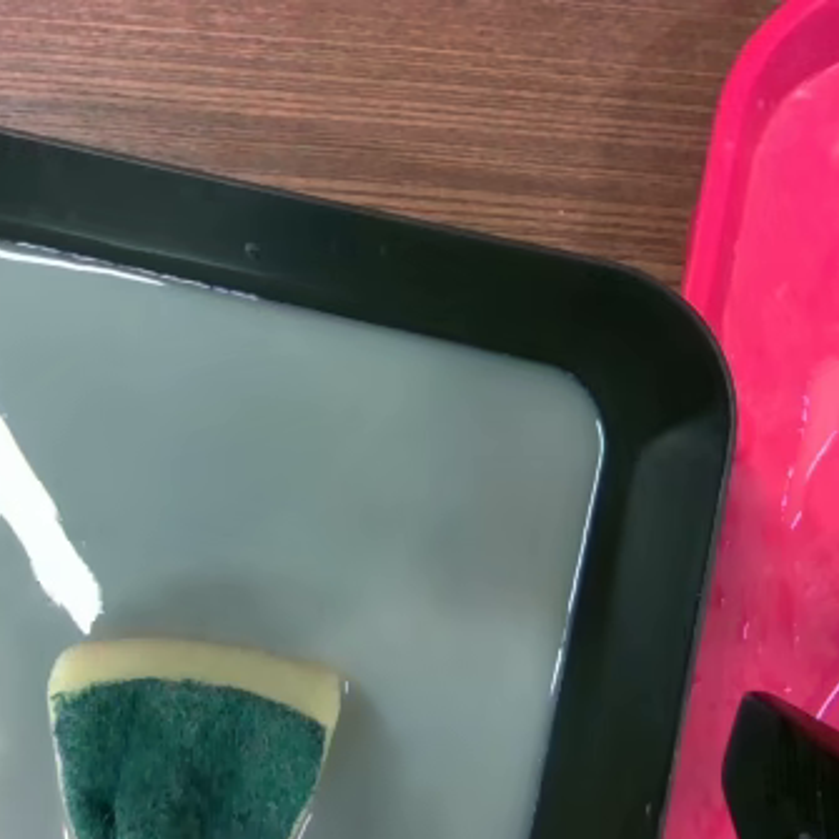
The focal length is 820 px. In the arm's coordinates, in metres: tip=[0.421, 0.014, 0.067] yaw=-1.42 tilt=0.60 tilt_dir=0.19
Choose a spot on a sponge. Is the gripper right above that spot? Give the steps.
Sponge: pixel (196, 722)
Going straight down, the gripper lands at: (321, 673)
Error right in the picture ≈ -0.021 m
Error up in the picture ≈ -0.007 m
Picture right, in the arm's axes = (cos(yaw), sin(yaw)) = (cos(-1.42), sin(-1.42)) = (0.150, -0.989)
Picture up, in the arm's axes = (-sin(yaw), cos(yaw)) = (0.989, 0.150)
Move = error right × picture right + error up × picture up = -0.021 × (0.150, -0.989) + (-0.007) × (0.989, 0.150) = (-0.010, 0.020) m
Target = tip + move = (0.421, 0.014) + (-0.010, 0.020) = (0.411, 0.034) m
Length of the move = √((-0.010)² + 0.020²) = 0.022 m
Lined up (within 0.02 m)? 0.022 ≥ 0.02, so no
